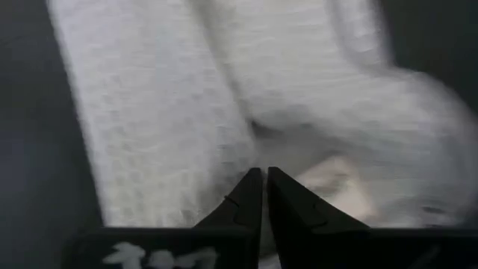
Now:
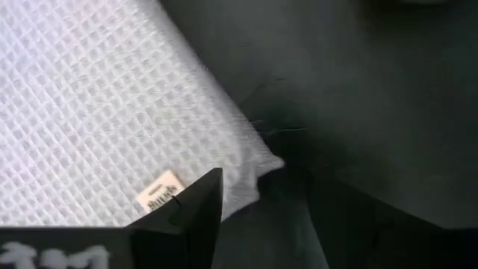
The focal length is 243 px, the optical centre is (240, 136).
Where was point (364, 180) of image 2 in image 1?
out of view
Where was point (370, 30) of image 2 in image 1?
out of view
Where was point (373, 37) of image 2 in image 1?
out of view
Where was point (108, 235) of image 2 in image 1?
on the gripper
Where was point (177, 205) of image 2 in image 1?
on the gripper
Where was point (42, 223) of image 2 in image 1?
[131, 182]
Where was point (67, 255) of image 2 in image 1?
on the gripper
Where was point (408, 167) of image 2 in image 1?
out of view
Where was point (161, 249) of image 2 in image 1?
on the gripper
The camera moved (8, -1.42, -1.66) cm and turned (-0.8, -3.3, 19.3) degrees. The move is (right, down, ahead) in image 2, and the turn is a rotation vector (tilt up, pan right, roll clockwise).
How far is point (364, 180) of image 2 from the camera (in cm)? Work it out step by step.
In image 1: out of view, so can't triangulate
Depth ≈ 12.4 cm
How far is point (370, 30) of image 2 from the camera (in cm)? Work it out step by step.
In image 1: out of view, so can't triangulate
Depth ≈ 11.9 cm
